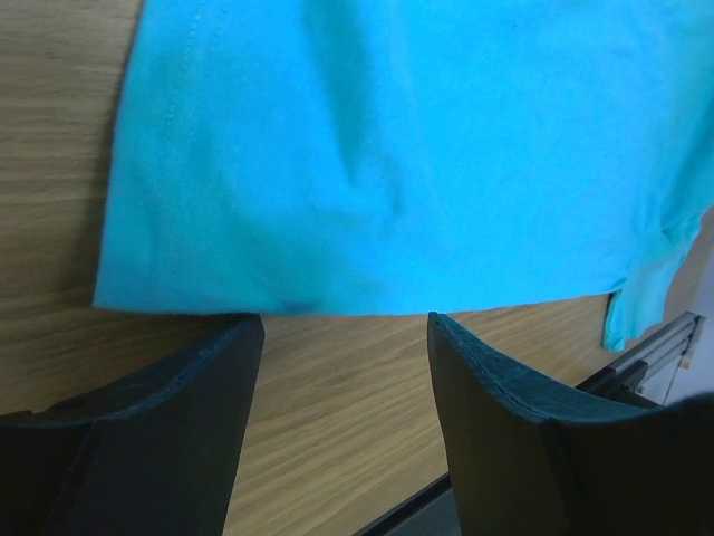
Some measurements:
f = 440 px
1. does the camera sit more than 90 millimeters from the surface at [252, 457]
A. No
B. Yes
B
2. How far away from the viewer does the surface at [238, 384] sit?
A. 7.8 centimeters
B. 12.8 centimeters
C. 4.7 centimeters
B
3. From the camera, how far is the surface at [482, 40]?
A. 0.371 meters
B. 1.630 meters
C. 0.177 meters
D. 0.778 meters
C
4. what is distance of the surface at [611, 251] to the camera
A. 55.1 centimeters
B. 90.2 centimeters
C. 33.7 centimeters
C
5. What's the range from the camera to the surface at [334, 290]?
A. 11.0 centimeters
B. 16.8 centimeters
B
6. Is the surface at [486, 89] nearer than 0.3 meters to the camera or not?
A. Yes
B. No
A
